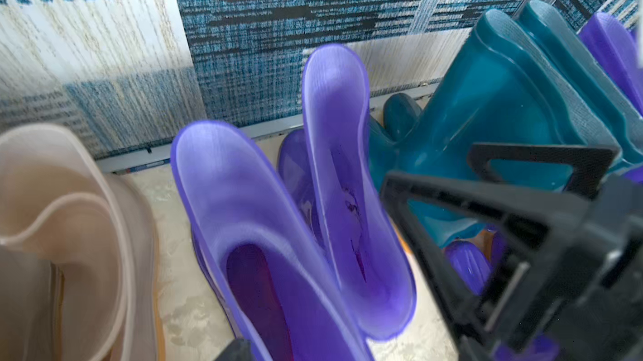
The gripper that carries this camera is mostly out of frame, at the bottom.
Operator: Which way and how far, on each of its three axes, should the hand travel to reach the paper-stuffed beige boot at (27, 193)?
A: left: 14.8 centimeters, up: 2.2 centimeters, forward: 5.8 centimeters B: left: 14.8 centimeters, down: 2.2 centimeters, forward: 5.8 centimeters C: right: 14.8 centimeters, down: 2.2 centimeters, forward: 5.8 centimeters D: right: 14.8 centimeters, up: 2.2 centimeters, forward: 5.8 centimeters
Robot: A
